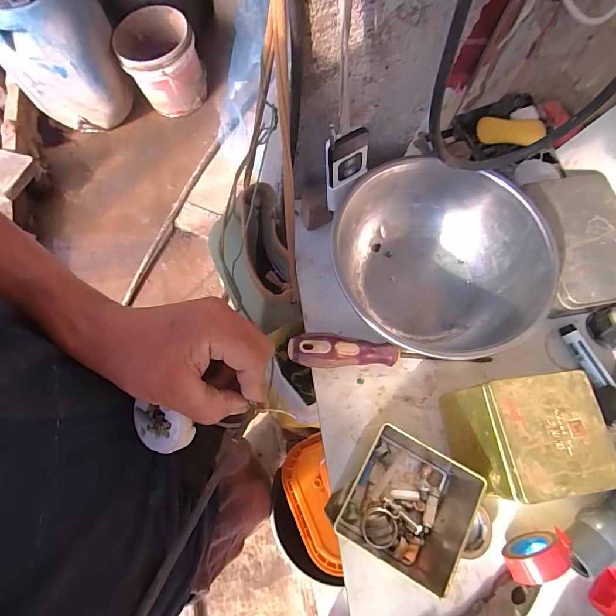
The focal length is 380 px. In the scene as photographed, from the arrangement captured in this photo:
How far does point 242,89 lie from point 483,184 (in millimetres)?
1620

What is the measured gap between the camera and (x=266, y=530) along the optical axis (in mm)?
1196

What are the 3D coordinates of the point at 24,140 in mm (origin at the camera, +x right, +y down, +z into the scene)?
(-1318, -777, 1754)

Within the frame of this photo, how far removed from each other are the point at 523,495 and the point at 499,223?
0.254m

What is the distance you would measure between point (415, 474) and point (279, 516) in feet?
1.604

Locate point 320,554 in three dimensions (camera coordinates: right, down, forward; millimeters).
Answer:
(22, 440, 674)

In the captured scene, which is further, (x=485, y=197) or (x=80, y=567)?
(x=485, y=197)

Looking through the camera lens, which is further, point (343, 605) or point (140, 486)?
point (343, 605)

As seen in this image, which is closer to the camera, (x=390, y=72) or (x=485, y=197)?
(x=390, y=72)

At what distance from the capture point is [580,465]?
0.883 ft

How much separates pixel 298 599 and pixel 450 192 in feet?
4.085

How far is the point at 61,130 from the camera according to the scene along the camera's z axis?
5.724 ft

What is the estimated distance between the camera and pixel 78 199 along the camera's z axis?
69.10 inches

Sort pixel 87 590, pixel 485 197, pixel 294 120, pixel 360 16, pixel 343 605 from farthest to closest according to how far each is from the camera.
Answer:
1. pixel 343 605
2. pixel 485 197
3. pixel 294 120
4. pixel 360 16
5. pixel 87 590

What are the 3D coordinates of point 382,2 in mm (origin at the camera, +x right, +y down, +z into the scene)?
(50, -205, 253)

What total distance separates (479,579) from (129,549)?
0.281 m

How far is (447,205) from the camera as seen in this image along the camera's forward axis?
1.329 ft

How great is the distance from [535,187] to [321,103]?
0.252 metres

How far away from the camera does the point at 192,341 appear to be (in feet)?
0.815

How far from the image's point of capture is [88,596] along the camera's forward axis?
0.224m

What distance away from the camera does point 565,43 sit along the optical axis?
1.668ft

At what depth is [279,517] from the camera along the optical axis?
0.733m

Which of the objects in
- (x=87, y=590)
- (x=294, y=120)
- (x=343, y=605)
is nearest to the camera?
(x=87, y=590)
